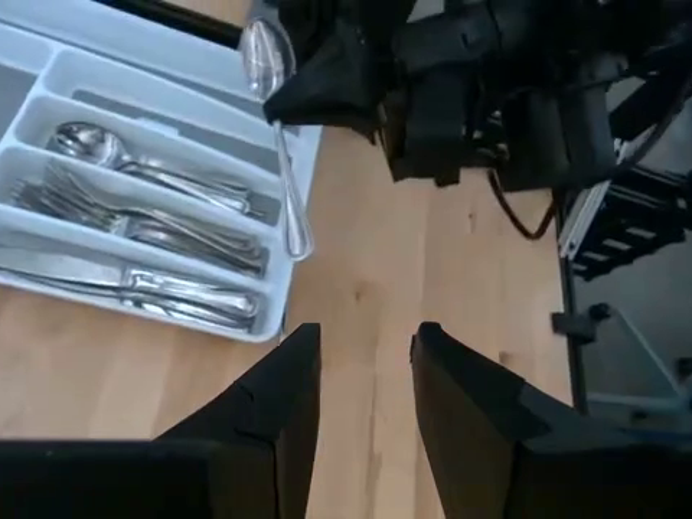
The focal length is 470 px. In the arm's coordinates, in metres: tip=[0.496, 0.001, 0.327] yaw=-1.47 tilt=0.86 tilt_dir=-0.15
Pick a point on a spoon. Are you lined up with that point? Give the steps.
Spoon: pixel (84, 142)
Spot straight below the gripper: (232, 460)
Offset right in the picture: about -0.164 m
Offset up in the picture: about 0.259 m
Picture right, in the arm's axes = (cos(yaw), sin(yaw)) = (cos(-1.47), sin(-1.47)) = (0.101, -0.995)
Picture up, in the arm's axes = (-sin(yaw), cos(yaw)) = (0.995, 0.101)
Move = offset right * picture right + offset up * picture up = -0.164 * (0.101, -0.995) + 0.259 * (0.995, 0.101) = (0.241, 0.189) m
New position = tip + move = (0.496, 0.001) + (0.241, 0.189) = (0.737, 0.190) m
Distance to move = sqrt(0.241^2 + 0.189^2) = 0.306 m
Lined up (within 0.02 m)? 0.306 >= 0.02, so no
